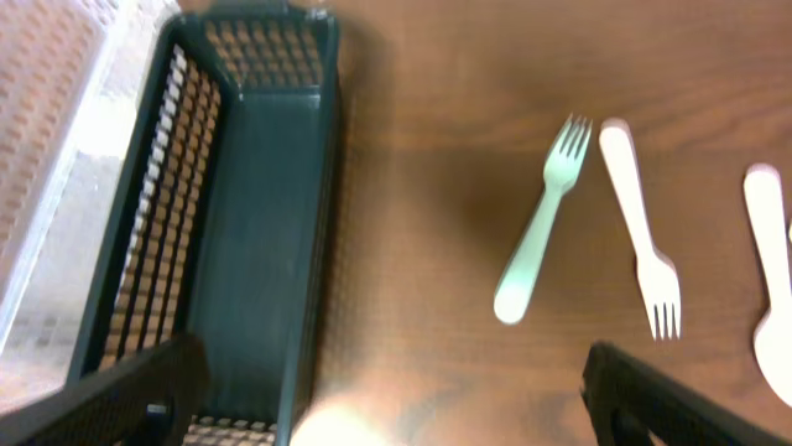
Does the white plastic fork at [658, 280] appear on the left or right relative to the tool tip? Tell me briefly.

Right, as far as I can tell.

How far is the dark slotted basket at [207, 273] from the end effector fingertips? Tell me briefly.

Close to 267mm.

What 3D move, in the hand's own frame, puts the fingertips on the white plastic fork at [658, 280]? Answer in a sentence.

The gripper should go 188mm to the right, 84mm down and 169mm forward.

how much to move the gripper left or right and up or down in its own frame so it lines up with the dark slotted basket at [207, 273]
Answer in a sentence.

Shift 148mm to the left and 98mm down.

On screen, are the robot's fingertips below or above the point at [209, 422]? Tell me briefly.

In the camera image, the robot's fingertips are above the point at [209, 422].

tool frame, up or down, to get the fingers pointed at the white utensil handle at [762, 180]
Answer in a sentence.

Shift down.

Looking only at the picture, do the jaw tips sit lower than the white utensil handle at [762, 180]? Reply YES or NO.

YES.

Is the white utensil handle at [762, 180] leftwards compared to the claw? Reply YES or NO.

NO

